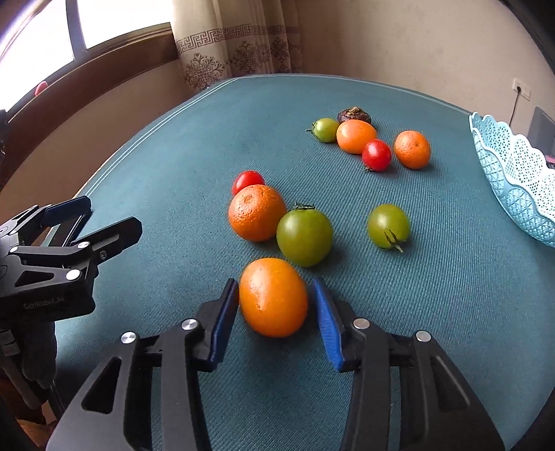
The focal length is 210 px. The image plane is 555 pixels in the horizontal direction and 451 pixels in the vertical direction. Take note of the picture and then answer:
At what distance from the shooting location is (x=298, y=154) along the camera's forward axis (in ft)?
0.678

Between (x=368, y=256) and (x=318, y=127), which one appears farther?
(x=318, y=127)

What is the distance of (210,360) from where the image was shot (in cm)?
6.2

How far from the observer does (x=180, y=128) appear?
0.295m

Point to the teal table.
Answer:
(173, 146)

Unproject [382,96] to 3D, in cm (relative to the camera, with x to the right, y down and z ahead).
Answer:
(19.9, -24.7, 30.6)

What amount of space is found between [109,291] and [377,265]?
21.8 cm

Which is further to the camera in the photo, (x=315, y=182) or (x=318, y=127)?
(x=318, y=127)

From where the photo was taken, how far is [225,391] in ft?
0.312

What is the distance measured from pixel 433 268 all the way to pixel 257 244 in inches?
5.05

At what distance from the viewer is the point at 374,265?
0.420 feet

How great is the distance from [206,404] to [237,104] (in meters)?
0.390

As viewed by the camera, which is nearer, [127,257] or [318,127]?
[127,257]

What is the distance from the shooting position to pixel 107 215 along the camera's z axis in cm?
20.0

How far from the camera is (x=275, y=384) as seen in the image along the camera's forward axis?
3.77 inches

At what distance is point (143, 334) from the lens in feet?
0.390

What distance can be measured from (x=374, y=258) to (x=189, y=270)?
0.130 m

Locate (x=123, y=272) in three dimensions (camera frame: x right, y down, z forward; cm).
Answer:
(-13.5, 3.8, 15.2)
